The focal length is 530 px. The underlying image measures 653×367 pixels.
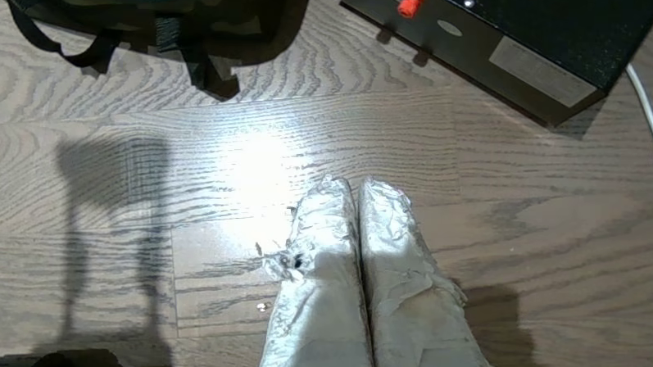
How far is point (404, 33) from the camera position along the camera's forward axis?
589 millimetres

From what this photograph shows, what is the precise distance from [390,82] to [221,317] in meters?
0.33

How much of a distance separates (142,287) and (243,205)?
15.1 centimetres

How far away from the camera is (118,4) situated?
482 millimetres

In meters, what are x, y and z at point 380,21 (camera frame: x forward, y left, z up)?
(0.601, -0.060, 0.178)

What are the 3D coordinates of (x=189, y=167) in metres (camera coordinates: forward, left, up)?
(0.603, 0.157, 0.018)

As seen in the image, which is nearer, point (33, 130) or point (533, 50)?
point (533, 50)

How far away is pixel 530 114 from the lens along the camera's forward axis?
0.59 metres

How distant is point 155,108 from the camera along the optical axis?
612 millimetres

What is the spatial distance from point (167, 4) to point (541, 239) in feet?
1.45

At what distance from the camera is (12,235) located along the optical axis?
60.3 centimetres

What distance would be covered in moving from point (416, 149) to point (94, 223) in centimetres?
37.8

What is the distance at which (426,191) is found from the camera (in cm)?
58.6

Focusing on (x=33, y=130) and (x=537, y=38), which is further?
(x=33, y=130)

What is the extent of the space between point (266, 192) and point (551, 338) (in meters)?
0.35

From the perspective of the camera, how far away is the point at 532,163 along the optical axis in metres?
0.58

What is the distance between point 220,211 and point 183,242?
55 millimetres

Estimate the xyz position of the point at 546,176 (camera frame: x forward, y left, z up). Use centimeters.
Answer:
(57.9, -23.9, 0.7)

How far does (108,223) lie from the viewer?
0.60 meters

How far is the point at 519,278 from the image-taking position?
0.57 metres
